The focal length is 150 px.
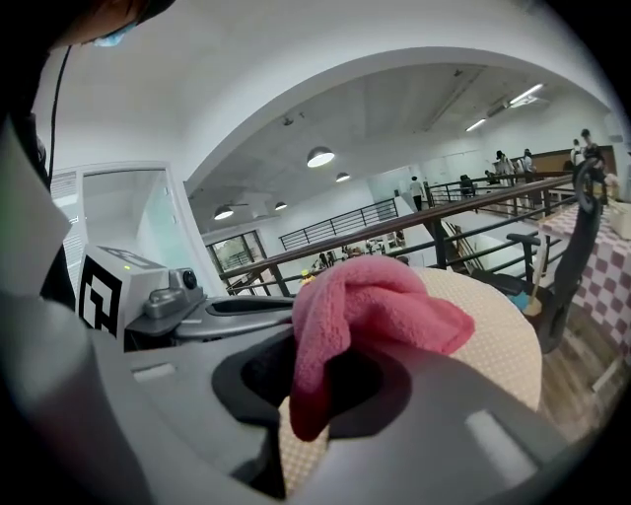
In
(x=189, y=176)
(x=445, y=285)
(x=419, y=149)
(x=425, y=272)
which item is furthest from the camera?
(x=419, y=149)

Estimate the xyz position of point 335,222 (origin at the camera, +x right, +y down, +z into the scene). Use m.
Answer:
(0.955, -1.486, 7.344)

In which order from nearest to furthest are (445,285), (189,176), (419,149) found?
(445,285)
(189,176)
(419,149)

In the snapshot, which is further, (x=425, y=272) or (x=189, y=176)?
(x=189, y=176)

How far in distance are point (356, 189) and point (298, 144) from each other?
3475 mm

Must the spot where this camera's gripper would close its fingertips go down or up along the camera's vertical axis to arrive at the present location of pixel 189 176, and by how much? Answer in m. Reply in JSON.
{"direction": "up", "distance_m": 0.947}

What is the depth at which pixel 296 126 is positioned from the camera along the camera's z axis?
10.741 feet

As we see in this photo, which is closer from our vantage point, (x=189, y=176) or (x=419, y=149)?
(x=189, y=176)

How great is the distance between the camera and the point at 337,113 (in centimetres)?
317.8

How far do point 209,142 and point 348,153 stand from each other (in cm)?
588.4

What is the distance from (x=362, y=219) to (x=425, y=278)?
686.4 cm

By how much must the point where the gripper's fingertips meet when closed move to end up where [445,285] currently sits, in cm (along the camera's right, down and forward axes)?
(54.5, 8.8, 39.6)

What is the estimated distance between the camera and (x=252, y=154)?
3725 mm

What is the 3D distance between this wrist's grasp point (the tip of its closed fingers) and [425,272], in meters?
0.78

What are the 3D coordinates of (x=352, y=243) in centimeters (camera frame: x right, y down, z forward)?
(26.6, -6.6, 108.7)

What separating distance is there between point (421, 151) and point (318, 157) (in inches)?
220.00

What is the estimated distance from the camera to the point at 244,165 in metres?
4.06

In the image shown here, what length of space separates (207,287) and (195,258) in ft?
1.15

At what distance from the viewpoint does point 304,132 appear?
3623 mm

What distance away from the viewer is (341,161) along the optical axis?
18.891 feet

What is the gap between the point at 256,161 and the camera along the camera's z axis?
416.8cm

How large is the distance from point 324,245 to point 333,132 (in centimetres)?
480.6

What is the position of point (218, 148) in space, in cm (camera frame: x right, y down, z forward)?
(-99.1, -104.6, 116.0)

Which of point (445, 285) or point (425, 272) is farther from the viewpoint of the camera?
point (425, 272)

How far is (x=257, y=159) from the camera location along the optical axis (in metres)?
4.09

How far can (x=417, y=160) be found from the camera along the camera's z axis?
5040mm
